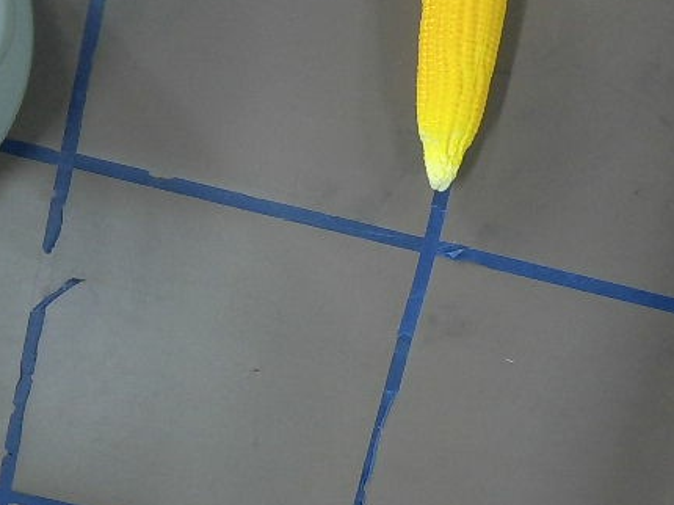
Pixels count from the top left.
(1) What is the distance between the spot at pixel x=174, y=232 and the spot at pixel x=292, y=135, measured point to point, in inches?
Solution: roughly 3.9 inches
(2) What is the distance between the spot at pixel x=246, y=424 and the spot at pixel x=419, y=491, measured point to point, in inches?
Solution: roughly 5.0 inches
(3) What is the distance between the spot at pixel x=220, y=300 and the spot at pixel x=557, y=359, measured point to point, in inches?
Solution: roughly 9.0 inches
(4) Quick one: depth of the spot at pixel x=292, y=135, in inches?
Solution: roughly 18.8 inches
(5) camera to the spot at pixel x=220, y=300 distance pls
I need it in inches.
Solution: roughly 19.2 inches
(6) How far is the spot at pixel x=419, y=491 from me, looking through this camera, in inches?
Solution: roughly 19.4 inches
